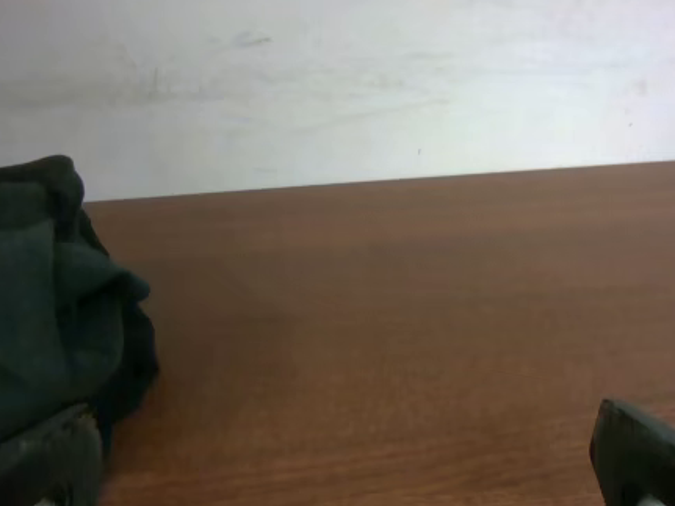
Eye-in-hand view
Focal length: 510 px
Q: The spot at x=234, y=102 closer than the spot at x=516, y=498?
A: no
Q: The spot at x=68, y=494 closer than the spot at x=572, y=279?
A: yes
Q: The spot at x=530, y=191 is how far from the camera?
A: 0.586 metres
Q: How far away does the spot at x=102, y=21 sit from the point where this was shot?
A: 0.538 metres
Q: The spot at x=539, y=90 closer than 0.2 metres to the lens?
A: no
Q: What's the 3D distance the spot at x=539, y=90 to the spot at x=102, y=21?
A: 0.494 metres
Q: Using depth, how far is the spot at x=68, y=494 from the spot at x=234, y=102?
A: 0.550 metres
